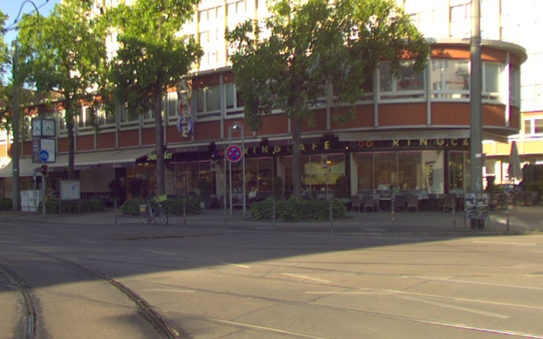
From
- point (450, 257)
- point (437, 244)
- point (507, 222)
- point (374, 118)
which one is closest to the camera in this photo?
point (450, 257)

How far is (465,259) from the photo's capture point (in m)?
13.2

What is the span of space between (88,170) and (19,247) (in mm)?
22248

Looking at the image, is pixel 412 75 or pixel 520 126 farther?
pixel 520 126

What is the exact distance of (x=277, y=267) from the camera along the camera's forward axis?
11917 mm

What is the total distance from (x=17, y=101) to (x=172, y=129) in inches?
542

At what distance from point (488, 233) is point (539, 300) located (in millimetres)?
13676

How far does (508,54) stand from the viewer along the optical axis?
3269 centimetres

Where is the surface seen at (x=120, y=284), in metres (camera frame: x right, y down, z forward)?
(-2.47, 1.83, 9.77)

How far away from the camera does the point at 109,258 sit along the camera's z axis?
13540mm

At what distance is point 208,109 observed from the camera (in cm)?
3619

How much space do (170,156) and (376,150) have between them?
1399cm

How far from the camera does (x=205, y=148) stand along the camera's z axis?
3602 cm

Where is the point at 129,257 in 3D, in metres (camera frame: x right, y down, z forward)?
(-3.30, 1.97, 13.85)

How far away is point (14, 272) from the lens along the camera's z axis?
36.9ft

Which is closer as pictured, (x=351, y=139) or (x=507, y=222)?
(x=507, y=222)

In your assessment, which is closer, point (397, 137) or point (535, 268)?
point (535, 268)

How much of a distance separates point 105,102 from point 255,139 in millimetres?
9885

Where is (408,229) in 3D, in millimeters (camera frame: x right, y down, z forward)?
(4770, 2086, 22919)

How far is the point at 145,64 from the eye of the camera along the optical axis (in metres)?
31.6

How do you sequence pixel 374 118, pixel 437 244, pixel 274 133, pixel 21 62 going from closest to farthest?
pixel 437 244 < pixel 374 118 < pixel 274 133 < pixel 21 62

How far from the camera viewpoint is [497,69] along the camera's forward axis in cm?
3252

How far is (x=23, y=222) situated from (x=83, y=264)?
22.8 m
